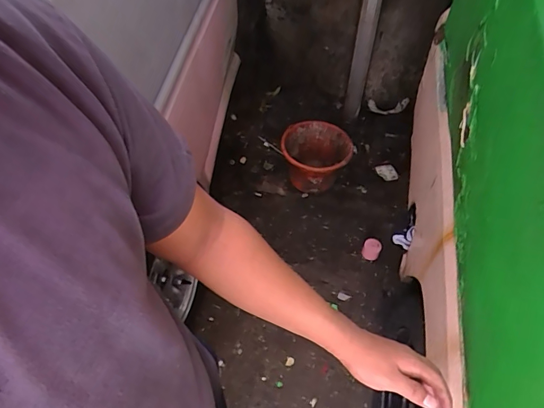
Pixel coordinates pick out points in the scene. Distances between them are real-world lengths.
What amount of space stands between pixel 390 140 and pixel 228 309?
35.96 inches

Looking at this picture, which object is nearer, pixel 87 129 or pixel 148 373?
pixel 87 129

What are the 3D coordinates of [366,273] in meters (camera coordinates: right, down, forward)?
(0.331, 0.243, 1.438)

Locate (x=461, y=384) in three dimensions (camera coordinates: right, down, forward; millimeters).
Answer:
(259, 248, 560)

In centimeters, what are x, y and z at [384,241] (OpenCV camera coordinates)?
(40.7, 13.7, 147.8)

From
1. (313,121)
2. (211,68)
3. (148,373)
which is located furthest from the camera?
(313,121)

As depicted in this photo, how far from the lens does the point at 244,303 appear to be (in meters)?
0.47

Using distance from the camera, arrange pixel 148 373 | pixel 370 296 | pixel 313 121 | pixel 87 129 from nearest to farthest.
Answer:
pixel 87 129 < pixel 148 373 < pixel 370 296 < pixel 313 121

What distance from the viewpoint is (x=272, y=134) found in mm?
1752

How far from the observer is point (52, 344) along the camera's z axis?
0.662ft

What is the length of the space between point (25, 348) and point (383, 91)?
176.9cm

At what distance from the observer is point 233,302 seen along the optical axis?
0.47m

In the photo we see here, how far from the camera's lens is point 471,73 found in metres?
0.66

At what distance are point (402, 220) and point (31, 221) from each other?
4.864 ft

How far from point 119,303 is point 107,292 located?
0.49 inches

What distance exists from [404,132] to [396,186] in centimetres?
21.5

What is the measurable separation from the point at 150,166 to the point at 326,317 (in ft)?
0.93

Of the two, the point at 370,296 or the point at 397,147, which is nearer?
the point at 370,296

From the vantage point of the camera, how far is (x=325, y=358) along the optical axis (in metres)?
1.29

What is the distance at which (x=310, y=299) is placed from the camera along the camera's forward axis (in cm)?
47.8

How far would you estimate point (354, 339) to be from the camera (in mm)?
477

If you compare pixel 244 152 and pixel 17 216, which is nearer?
pixel 17 216

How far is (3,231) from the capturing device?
18.2cm
